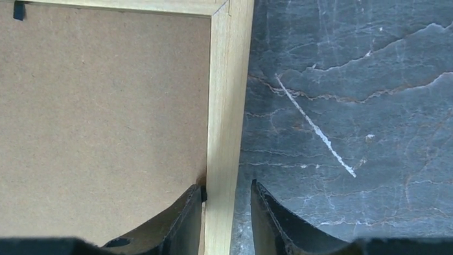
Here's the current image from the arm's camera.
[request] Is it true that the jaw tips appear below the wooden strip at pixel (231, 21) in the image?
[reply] Yes.
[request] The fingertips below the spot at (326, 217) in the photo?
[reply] No.
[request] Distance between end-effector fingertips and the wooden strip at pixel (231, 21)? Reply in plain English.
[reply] 8.0 centimeters away.
